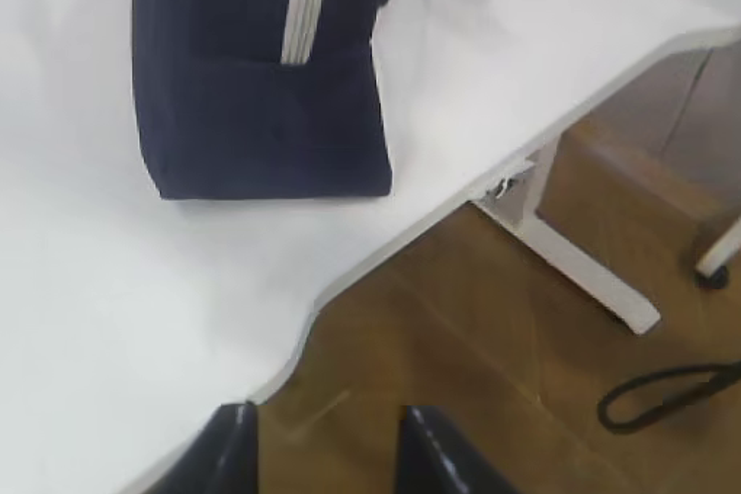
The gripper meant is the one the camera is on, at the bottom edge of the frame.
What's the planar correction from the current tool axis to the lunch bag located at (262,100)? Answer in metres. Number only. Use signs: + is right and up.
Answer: -0.033, +0.019
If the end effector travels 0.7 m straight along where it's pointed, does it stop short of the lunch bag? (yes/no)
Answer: no
